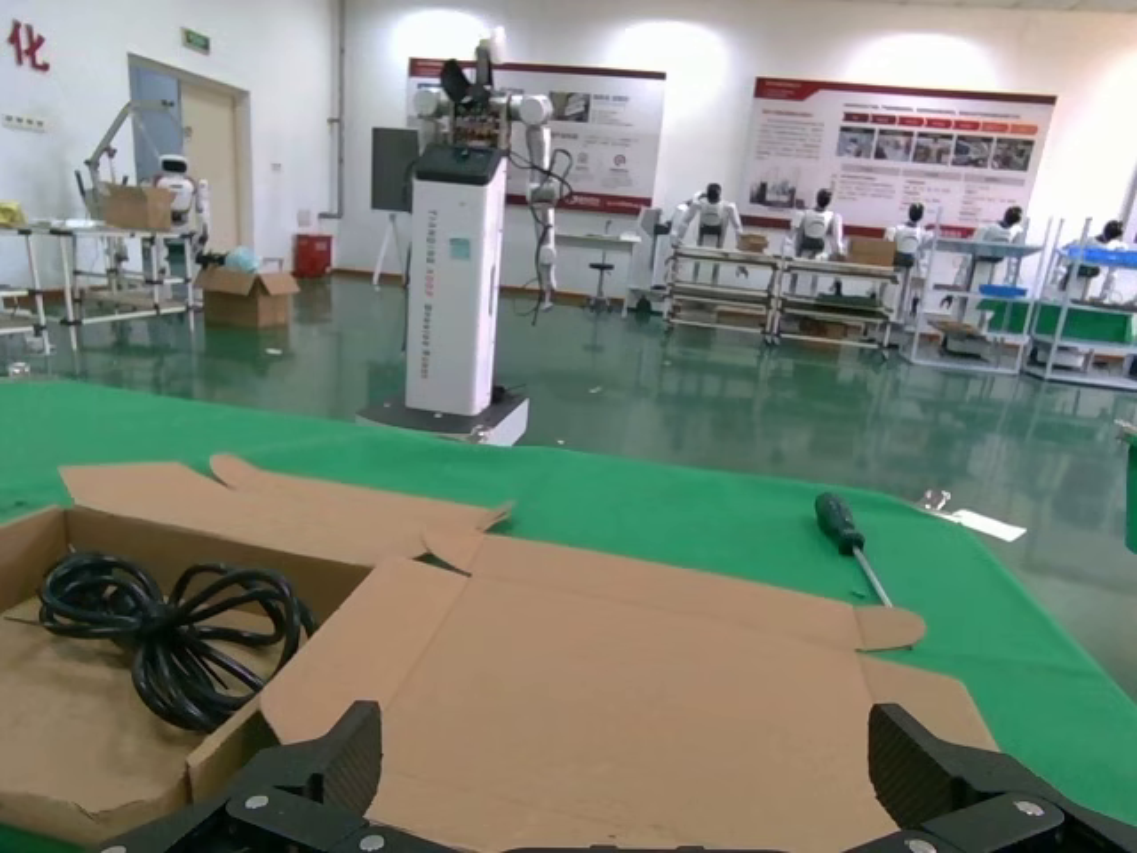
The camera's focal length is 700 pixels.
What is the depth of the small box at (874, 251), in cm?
591.8
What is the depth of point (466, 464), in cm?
75.9
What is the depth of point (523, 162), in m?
2.687
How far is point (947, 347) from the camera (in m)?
6.036
